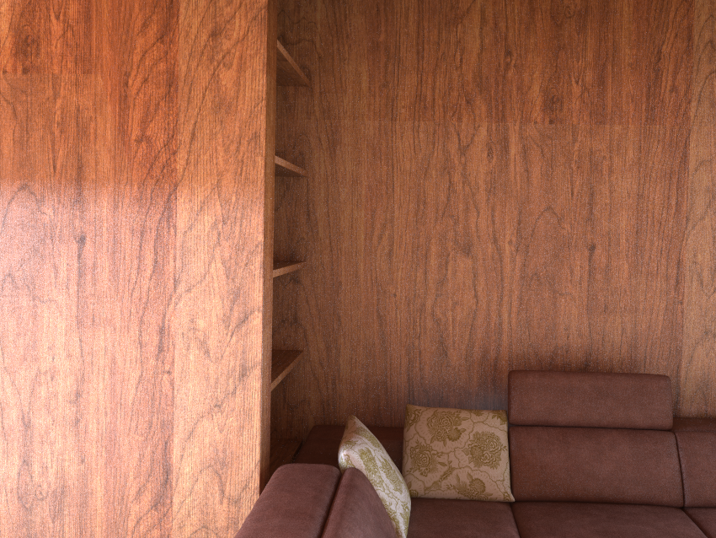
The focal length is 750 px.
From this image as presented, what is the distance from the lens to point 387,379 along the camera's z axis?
317 centimetres

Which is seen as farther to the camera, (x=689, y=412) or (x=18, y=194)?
(x=689, y=412)

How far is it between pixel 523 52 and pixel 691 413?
166cm

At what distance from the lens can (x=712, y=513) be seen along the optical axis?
264 cm

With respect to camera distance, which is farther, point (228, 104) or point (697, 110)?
point (697, 110)

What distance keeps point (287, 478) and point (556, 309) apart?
4.64ft

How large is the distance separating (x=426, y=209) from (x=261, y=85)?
1.05 meters

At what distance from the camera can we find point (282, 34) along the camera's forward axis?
123 inches

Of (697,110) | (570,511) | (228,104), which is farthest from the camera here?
(697,110)

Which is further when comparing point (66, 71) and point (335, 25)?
point (335, 25)

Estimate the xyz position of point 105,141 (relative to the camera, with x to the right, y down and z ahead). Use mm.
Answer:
(-783, -398, 2358)

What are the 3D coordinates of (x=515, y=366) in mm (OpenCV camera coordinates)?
(664, 408, 3117)

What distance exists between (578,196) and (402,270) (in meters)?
0.80

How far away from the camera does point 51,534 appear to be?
244 cm

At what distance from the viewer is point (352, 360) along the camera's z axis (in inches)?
125

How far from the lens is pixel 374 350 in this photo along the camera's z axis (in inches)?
125

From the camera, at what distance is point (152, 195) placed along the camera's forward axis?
2353 mm

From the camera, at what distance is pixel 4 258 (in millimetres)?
2405

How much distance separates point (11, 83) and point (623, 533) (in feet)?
8.01

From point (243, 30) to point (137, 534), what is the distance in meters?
1.61

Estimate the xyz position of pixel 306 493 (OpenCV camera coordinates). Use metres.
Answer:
(-0.14, 0.63, 2.12)

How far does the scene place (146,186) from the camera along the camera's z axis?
2352 mm

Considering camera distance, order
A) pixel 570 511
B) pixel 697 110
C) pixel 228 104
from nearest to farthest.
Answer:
pixel 228 104
pixel 570 511
pixel 697 110
